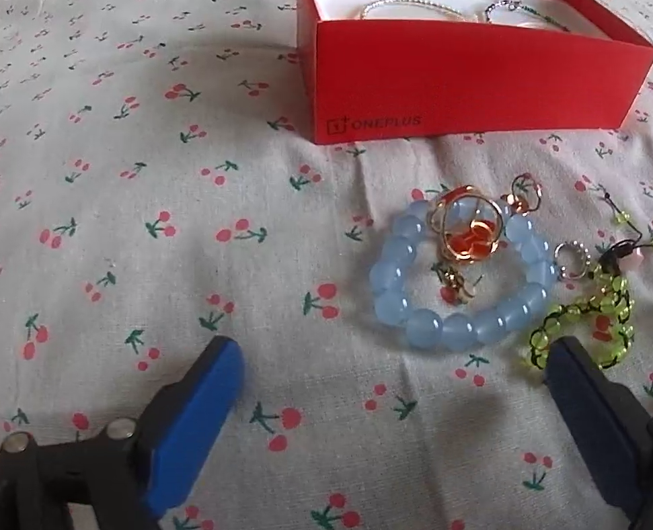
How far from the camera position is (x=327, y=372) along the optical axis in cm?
12.0

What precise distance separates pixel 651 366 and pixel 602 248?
56 millimetres

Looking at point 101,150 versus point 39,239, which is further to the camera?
point 101,150

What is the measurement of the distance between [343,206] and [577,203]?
10.3cm

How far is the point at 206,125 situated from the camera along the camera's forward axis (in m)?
0.172

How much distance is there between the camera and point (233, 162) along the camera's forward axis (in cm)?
16.3

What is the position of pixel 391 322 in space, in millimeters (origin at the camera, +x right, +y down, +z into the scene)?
(20, 18, 129)

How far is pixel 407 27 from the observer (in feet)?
0.433

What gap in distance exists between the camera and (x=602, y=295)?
0.129 metres

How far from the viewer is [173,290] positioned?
136mm

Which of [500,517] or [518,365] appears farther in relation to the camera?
[518,365]

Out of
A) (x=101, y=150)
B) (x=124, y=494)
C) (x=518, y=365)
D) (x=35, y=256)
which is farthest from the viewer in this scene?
(x=101, y=150)

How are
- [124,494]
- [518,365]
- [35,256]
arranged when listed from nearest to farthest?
[124,494], [518,365], [35,256]

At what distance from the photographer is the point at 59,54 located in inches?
8.77

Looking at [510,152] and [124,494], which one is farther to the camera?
[510,152]

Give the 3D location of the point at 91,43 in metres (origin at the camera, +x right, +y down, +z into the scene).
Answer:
(-0.172, -0.147, 0.226)

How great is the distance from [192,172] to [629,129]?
233mm

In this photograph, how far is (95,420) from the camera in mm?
111

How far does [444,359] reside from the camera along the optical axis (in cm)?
12.1

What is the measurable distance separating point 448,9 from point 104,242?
0.198m

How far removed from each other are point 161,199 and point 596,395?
157mm

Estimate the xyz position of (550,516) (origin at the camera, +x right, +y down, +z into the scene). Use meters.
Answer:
(0.059, 0.074, 0.089)

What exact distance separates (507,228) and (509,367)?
5.9cm
